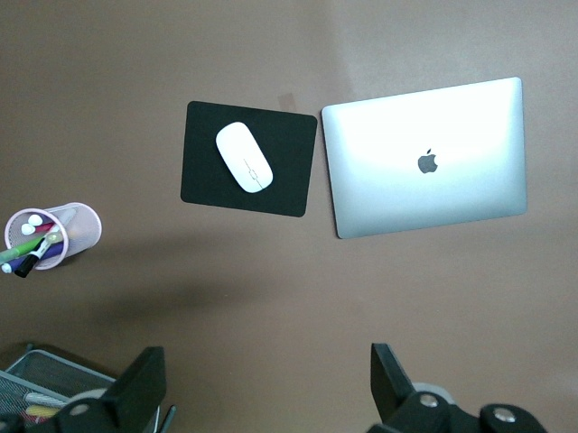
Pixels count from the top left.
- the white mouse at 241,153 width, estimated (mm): 57
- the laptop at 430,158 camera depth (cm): 54.3
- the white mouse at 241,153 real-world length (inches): 4.4
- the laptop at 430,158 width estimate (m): 0.208
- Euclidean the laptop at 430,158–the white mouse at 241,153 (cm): 29.3
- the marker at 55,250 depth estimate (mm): 523
